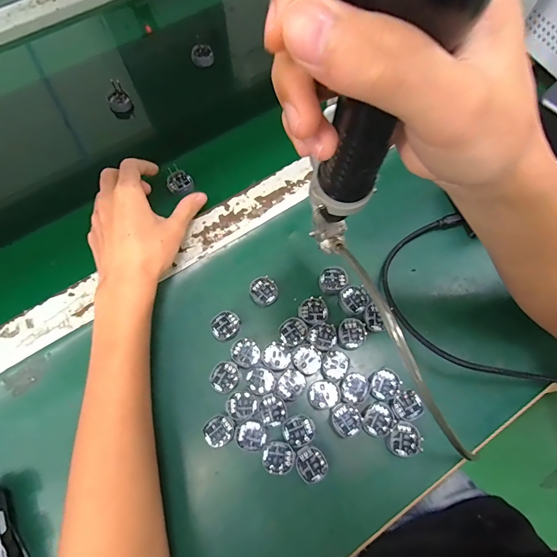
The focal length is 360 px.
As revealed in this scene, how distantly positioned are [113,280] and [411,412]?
0.932 feet

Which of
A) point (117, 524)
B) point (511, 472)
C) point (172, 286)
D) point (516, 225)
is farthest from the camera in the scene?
point (511, 472)

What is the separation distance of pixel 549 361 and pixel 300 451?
0.248m

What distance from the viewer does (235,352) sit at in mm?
336

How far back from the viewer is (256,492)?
0.302 metres

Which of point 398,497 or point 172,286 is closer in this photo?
point 398,497

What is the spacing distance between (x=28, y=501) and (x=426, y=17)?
41.6cm

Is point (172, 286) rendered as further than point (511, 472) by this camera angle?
No

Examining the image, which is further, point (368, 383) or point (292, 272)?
point (292, 272)

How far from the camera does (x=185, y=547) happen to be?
293 mm

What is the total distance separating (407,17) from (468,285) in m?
0.326

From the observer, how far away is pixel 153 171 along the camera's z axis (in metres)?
0.390

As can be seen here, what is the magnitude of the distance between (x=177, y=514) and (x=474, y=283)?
1.151ft

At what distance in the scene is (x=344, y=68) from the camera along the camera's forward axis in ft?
0.326

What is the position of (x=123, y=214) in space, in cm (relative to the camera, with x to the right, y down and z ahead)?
(-13.7, -5.6, 31.6)

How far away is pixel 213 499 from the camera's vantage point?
0.998 feet

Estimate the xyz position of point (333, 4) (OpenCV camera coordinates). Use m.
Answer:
(0.015, -0.074, 0.097)

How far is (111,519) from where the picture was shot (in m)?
0.233

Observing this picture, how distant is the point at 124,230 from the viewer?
0.314 metres

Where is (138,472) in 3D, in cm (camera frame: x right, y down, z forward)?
(-10.0, 14.0, 25.6)

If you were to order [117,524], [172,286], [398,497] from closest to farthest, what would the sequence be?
[117,524] → [398,497] → [172,286]

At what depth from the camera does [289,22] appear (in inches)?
3.89
